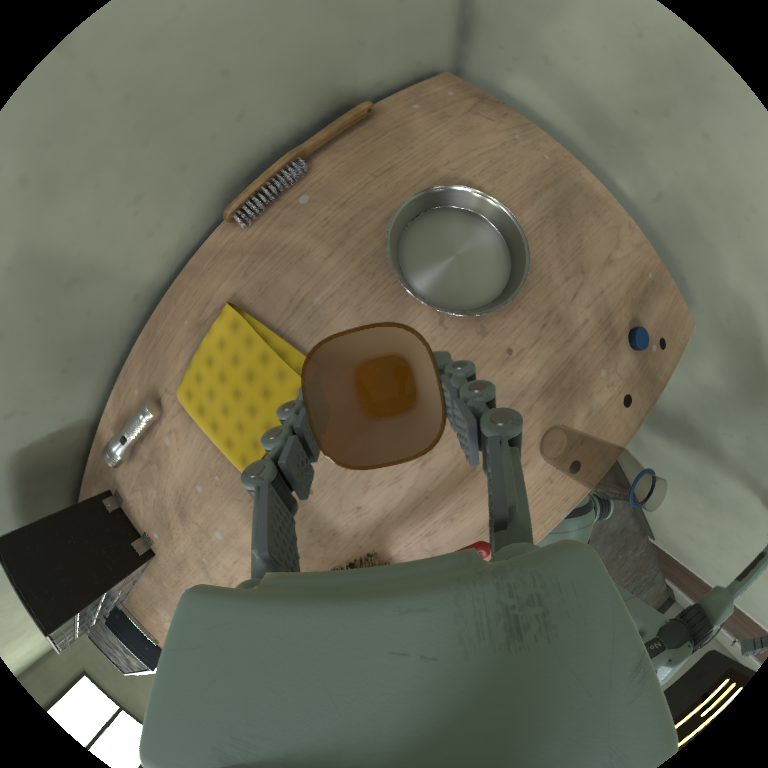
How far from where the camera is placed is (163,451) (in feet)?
1.08

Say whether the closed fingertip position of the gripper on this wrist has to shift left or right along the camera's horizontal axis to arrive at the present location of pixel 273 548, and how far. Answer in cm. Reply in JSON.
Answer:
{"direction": "left", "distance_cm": 2.7}

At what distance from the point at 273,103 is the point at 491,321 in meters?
0.38

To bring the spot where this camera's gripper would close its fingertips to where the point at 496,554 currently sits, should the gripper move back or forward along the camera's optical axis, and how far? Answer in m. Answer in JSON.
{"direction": "back", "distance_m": 0.101}

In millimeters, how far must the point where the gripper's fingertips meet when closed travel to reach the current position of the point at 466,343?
180

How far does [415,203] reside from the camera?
26.0cm

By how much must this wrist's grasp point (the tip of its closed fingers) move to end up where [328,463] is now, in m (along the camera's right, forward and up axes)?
(-0.060, 0.162, -0.083)

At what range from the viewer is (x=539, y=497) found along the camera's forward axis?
11.73 inches

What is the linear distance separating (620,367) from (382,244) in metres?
0.34

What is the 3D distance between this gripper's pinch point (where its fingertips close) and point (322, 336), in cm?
17.8

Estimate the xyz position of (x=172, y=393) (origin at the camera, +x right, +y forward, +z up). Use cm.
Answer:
(-29.7, 32.2, -1.3)

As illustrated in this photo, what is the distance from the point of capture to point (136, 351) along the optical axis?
0.32 meters

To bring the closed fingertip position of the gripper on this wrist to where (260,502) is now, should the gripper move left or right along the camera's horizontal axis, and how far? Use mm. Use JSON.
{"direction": "left", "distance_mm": 36}

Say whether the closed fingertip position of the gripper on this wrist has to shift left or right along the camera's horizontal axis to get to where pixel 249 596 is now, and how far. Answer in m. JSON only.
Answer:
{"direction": "left", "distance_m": 0.021}

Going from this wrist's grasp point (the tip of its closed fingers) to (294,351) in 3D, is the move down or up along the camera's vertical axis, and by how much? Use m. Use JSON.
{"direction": "up", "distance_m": 0.043}

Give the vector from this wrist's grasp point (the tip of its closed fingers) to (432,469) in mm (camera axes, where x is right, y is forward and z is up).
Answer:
(58, 155, -88)

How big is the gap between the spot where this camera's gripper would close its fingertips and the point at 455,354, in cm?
17.2

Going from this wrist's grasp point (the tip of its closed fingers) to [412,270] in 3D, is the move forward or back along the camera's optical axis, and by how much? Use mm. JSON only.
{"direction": "forward", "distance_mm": 134}

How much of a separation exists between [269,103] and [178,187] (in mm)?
149

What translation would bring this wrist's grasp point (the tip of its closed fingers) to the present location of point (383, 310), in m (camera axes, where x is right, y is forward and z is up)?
(0.003, 0.150, 0.087)
